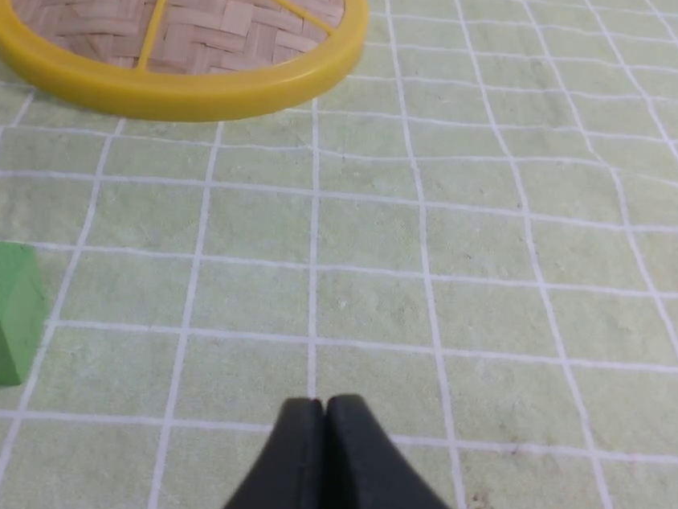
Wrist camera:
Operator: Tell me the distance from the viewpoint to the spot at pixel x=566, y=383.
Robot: 274 mm from the camera.
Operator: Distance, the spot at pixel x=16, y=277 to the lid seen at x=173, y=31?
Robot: It comes to 186 mm.
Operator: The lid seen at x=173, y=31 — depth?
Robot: That's 371 mm.
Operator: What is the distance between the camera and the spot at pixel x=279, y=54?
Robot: Roughly 382 mm.
